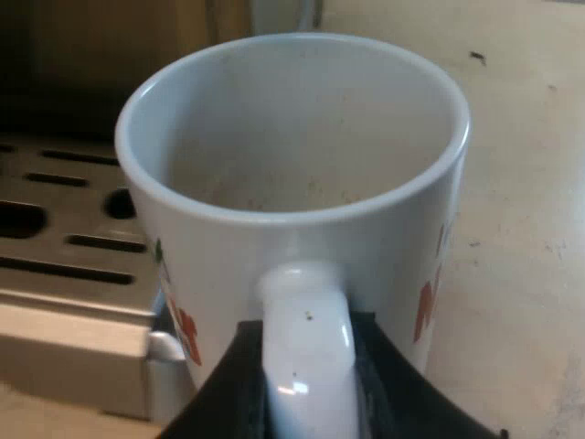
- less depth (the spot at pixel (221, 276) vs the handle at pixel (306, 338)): handle at pixel (306, 338)
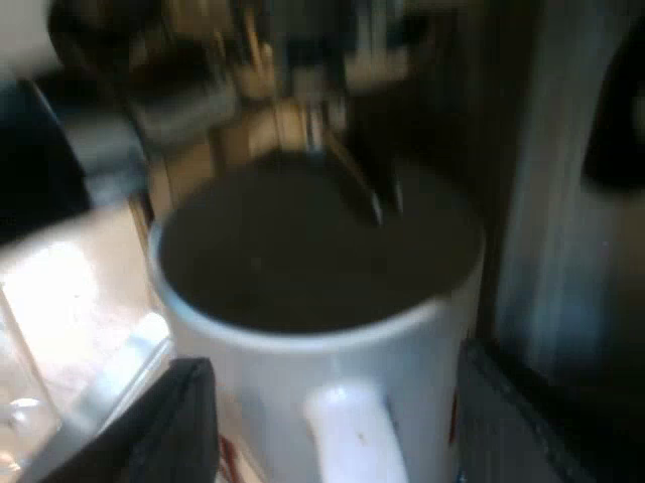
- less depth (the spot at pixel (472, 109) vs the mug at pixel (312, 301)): mug at pixel (312, 301)
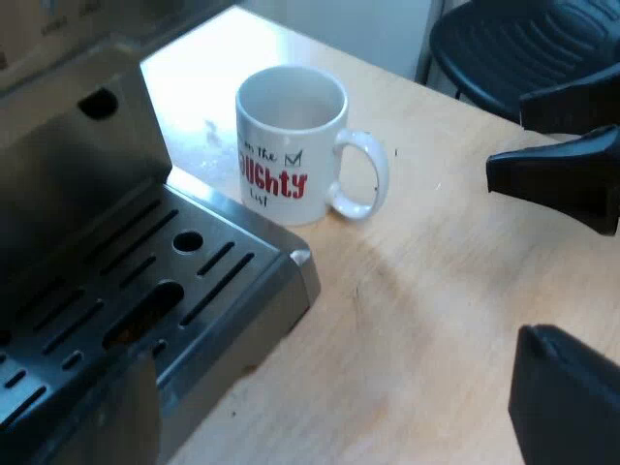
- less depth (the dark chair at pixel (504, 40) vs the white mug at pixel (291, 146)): white mug
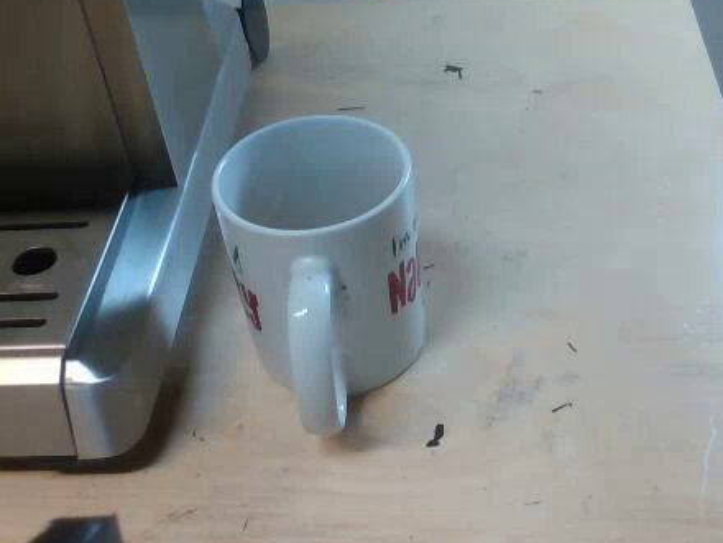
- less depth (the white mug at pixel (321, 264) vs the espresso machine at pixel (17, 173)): white mug
